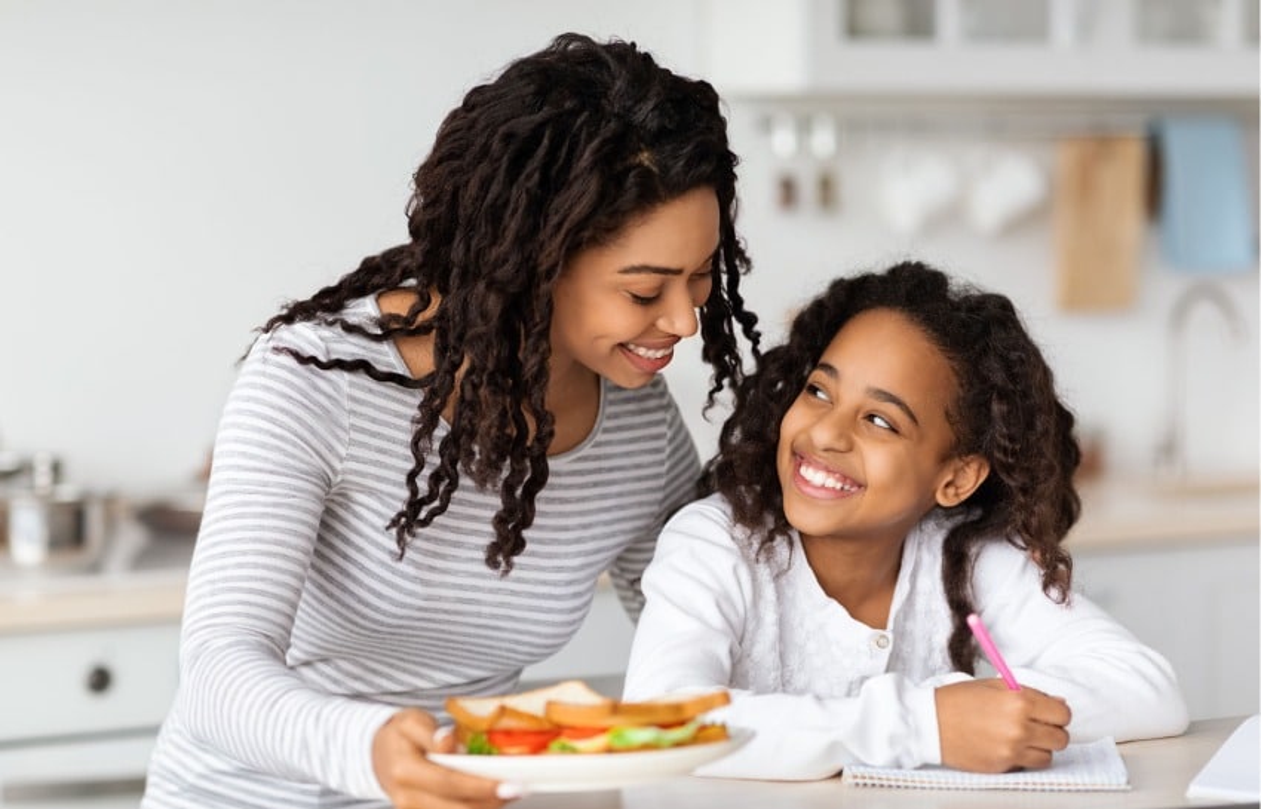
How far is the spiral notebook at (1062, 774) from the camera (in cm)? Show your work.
Opposite edges: (844, 767), (1126, 767)
Physical span: about 22.3 cm
Span in the image = 1126 - 844 = 282 px
Focal length: about 1680 px
Depth = focal length * physical span / span in the image = 1680 * 22.3 / 282 = 132.9 cm
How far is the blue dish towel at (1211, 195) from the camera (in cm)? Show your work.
Opposite edges: (1202, 117), (1209, 274)
Physical span: about 31.2 cm
Span in the image = sqrt((1209 - 1202)^2 + (274 - 117)^2) = 157 px
Depth = focal length * physical span / span in the image = 1680 * 31.2 / 157 = 333.9 cm
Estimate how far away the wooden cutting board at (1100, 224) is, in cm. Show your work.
Opposite edges: (1100, 135), (1100, 313)
Physical span: about 34.9 cm
Span in the image = 313 - 135 = 178 px
Depth = focal length * physical span / span in the image = 1680 * 34.9 / 178 = 329.4 cm
